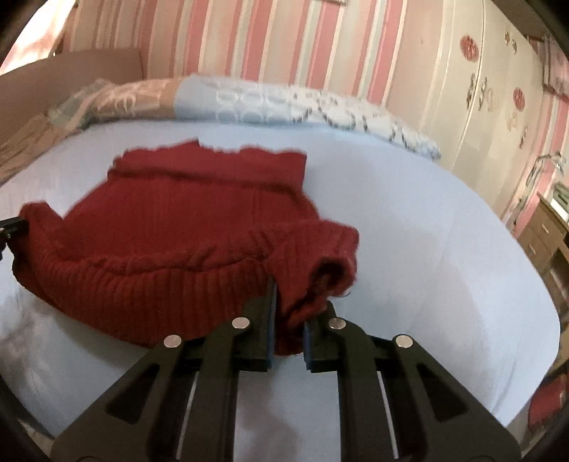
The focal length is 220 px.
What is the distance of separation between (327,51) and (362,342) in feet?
6.237

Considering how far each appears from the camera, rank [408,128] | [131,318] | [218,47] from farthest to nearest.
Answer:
[218,47] → [408,128] → [131,318]

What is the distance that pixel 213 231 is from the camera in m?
0.255

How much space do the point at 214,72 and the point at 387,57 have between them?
1.438 metres

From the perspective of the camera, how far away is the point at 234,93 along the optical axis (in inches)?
29.40

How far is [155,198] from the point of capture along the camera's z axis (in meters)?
0.291

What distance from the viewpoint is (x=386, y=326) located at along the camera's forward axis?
192mm

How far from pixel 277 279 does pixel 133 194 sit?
1.024ft

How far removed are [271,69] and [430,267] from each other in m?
1.756

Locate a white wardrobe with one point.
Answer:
(480, 106)

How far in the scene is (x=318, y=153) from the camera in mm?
584

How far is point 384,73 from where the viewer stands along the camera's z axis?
1356 mm

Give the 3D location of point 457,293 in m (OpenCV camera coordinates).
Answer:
(0.248, 0.096, 0.233)

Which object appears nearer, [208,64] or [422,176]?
[422,176]

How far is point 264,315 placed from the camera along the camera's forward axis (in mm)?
82

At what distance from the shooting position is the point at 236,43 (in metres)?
1.242

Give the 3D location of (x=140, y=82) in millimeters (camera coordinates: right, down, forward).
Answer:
(-719, -720, 737)

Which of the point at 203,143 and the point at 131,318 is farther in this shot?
the point at 203,143
